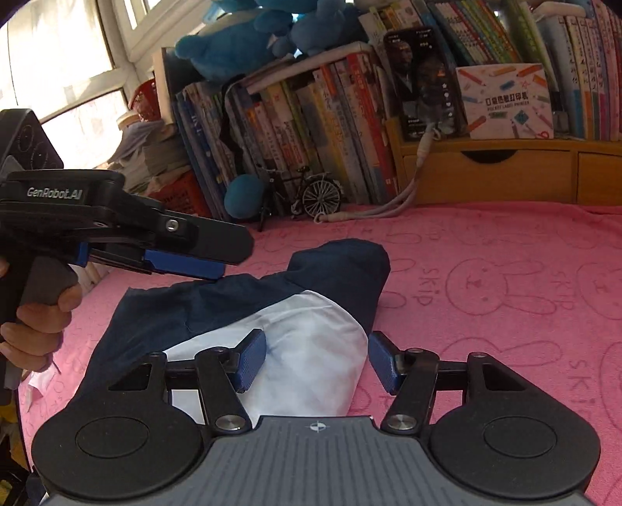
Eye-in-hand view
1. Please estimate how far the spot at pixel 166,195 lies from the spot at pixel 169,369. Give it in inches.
Straight line: 22.7 in.
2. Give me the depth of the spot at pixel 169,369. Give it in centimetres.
Somewhere near 7.8 cm.
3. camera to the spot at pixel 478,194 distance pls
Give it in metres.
The depth is 0.318 m.
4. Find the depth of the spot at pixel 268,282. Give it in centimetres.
Approximately 17.4 cm.
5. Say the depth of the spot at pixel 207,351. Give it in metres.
I'd say 0.092 m.
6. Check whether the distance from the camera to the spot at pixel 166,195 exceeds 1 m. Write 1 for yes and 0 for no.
0
